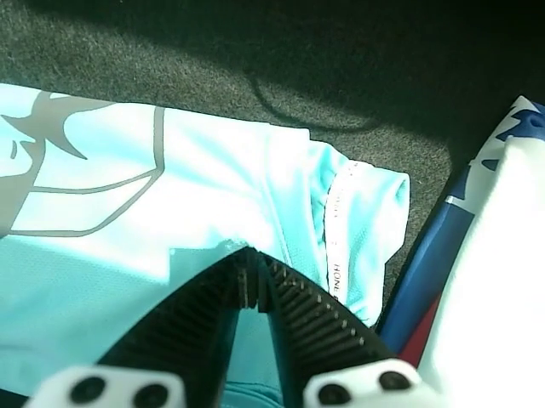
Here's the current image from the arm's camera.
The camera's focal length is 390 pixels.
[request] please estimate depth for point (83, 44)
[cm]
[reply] Roughly 18.2 cm
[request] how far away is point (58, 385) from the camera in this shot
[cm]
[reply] Roughly 7.2 cm
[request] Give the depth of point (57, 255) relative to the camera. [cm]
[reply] Roughly 14.8 cm
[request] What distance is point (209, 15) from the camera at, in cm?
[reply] Roughly 18.2 cm
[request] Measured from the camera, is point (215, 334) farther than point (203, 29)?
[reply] No
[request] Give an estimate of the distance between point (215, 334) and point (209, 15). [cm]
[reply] Roughly 14.9 cm
